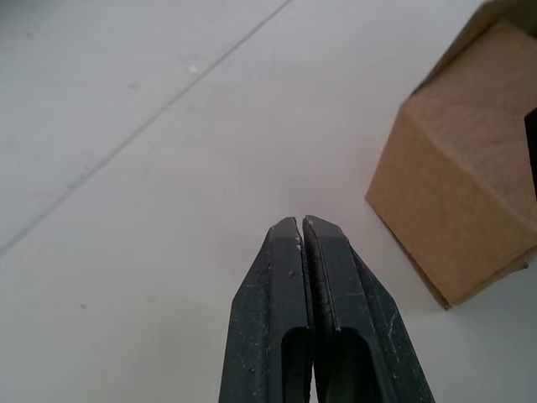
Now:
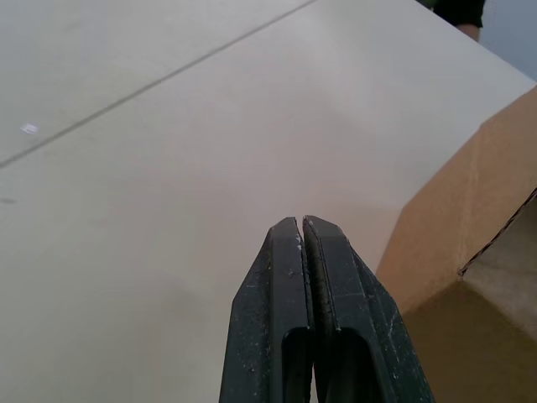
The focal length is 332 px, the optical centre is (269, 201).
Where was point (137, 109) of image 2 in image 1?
[238, 55]
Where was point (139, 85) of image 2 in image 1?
[237, 37]
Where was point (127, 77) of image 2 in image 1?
[229, 33]
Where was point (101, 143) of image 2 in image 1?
[220, 82]
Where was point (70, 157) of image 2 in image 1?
[203, 94]
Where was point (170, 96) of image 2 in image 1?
[260, 41]
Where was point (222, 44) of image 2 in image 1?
out of view
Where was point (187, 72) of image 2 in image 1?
[270, 19]
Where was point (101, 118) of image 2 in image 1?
[217, 66]
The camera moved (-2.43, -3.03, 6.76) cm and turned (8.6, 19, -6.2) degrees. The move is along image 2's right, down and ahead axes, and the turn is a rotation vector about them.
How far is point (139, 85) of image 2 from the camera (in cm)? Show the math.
In image 1: (237, 37)
Lens distortion: small
Corrected for the turn = (237, 37) rotated by (-8.6, -19, 6.2) degrees = (140, 77)
Shift in y = 77 - 85 = -8 px, too small to triangulate
Depth ≈ 18.8 cm
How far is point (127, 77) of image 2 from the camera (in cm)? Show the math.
In image 1: (229, 33)
Lens distortion: small
Corrected for the turn = (229, 33) rotated by (-8.6, -19, 6.2) degrees = (132, 71)
Shift in y = 71 - 77 = -6 px, too small to triangulate
Depth ≈ 18.9 cm
